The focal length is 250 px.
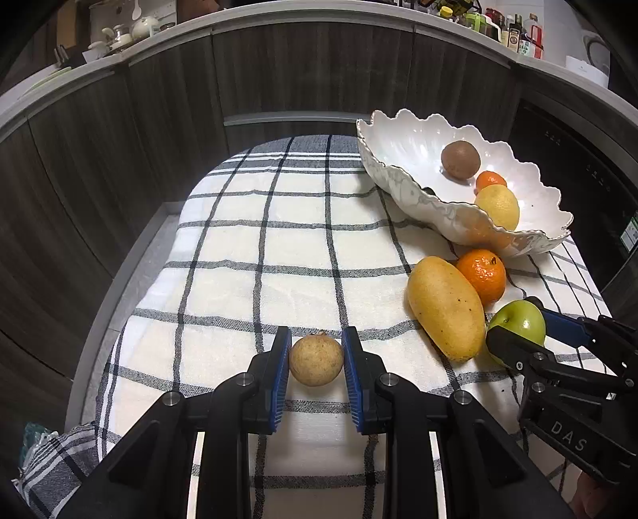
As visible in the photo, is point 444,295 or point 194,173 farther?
point 194,173

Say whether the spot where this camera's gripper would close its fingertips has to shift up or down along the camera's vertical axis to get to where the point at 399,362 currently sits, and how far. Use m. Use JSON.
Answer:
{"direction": "down", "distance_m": 0.025}

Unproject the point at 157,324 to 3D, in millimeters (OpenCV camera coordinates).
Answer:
(-123, 41, 158)

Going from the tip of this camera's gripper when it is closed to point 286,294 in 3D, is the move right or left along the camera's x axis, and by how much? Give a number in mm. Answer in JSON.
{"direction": "left", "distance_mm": 21}

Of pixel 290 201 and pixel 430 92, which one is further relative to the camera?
pixel 430 92

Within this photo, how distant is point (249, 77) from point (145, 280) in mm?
811

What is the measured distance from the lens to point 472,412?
53mm

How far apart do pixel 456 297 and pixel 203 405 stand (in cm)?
15.0

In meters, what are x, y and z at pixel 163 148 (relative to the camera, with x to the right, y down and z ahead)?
(-0.596, -0.478, 0.731)

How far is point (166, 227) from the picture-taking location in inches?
37.98

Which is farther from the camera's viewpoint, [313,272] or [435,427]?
[313,272]

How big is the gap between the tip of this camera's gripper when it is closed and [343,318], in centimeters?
4.2

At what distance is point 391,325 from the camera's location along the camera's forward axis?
0.541 ft

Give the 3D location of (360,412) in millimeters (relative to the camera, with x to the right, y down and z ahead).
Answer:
(14, 43, 66)

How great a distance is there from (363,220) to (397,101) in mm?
634

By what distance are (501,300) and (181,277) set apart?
0.285 m

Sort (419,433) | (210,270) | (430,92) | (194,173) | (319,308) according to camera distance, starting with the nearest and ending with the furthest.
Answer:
(419,433)
(319,308)
(210,270)
(430,92)
(194,173)

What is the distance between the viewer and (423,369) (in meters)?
0.142

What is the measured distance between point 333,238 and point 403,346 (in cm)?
11.3

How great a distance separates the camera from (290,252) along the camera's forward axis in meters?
0.207

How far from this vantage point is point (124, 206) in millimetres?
689

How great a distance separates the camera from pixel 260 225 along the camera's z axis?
22.9 cm

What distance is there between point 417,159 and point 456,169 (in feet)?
0.209

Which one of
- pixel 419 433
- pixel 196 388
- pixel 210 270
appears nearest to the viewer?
pixel 419 433

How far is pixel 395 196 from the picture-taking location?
0.198 m

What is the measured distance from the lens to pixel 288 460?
0.349 feet

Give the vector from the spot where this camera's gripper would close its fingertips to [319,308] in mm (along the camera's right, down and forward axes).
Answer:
(2, -9, 42)
